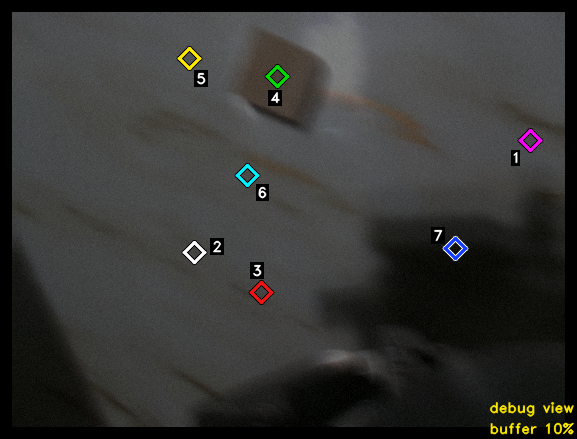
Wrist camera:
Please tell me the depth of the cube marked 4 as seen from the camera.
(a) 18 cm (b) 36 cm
(b)
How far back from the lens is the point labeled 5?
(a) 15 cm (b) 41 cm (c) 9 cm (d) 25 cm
(b)
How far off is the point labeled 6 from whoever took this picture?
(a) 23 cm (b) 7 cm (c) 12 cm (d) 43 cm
(d)
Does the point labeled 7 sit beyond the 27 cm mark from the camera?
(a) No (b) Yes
(b)
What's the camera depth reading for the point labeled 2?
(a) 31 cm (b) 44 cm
(b)
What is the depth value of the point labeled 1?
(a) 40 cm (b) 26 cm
(a)
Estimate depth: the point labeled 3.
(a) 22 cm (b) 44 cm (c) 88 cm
(b)
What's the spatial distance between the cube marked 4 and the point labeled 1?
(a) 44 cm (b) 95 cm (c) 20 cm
(c)
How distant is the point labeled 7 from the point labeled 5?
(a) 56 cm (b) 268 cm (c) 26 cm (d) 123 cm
(c)
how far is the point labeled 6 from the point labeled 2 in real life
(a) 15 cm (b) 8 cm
(b)
